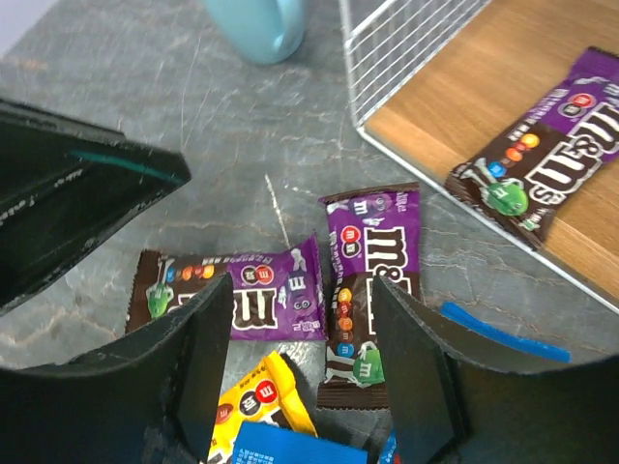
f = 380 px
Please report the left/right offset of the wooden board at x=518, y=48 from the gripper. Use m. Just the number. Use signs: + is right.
0.147
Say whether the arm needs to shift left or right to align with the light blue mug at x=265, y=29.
left
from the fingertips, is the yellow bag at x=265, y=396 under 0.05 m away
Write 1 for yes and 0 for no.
0
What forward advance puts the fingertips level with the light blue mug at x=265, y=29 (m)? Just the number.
0.209
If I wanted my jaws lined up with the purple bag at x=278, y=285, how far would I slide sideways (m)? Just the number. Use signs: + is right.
-0.015
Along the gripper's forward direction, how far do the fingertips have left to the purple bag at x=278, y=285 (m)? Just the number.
0.038
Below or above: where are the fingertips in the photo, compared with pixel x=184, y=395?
above
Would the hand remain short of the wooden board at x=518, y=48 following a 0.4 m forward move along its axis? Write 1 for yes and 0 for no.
0
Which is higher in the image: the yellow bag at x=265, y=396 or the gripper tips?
the gripper tips
